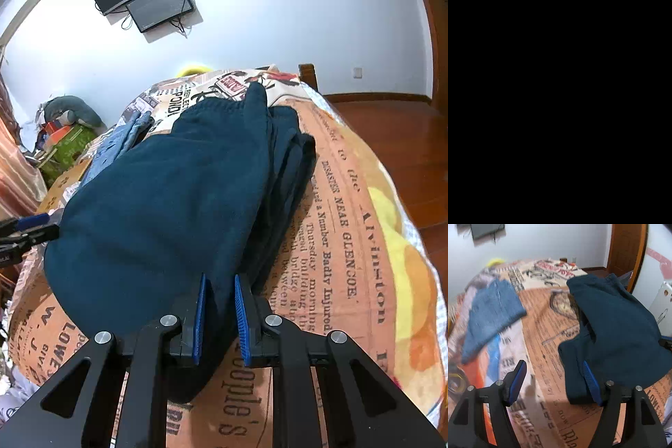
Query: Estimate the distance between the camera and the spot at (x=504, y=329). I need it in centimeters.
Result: 22.5 cm.
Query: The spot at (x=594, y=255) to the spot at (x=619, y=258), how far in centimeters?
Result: Around 51.0 cm.
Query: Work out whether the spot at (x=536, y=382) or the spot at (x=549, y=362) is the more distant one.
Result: The spot at (x=549, y=362) is farther.
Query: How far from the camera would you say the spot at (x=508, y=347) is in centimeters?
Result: Maybe 19.5 cm.
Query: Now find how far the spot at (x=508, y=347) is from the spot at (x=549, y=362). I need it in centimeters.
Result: 9.1 cm or so.
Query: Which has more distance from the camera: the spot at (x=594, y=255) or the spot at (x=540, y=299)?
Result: It's the spot at (x=594, y=255).
